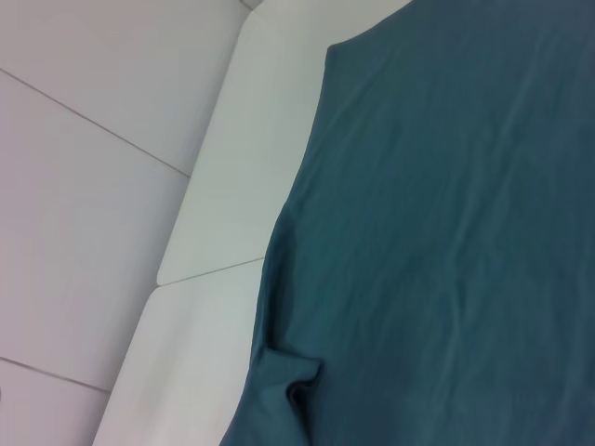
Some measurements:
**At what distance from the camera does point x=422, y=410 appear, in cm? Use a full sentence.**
From where the picture was taken, point x=422, y=410 is about 39.1 cm away.

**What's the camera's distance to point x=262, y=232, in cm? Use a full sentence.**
Seen from the camera, point x=262, y=232 lies at a depth of 67.3 cm.

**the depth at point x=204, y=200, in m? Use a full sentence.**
Point x=204, y=200 is at a depth of 0.854 m.

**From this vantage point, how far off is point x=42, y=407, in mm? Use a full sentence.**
In this image, the depth of point x=42, y=407 is roughly 779 mm.

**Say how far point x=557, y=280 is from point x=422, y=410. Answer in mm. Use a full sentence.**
From point x=557, y=280 to point x=422, y=410 it is 126 mm.

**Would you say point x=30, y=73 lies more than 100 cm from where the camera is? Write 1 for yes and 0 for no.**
0

